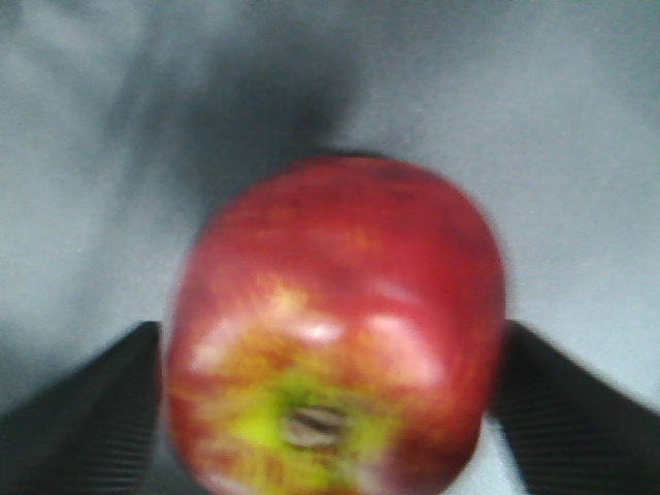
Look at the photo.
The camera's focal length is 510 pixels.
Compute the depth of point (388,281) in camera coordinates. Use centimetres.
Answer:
9.1 centimetres
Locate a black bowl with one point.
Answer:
I can't tell, because I don't see any black bowl.
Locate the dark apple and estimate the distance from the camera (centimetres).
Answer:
(339,258), 9.2 centimetres
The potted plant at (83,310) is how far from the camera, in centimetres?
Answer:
No potted plant in view, so I can't say.
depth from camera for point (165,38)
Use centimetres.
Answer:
14.0 centimetres
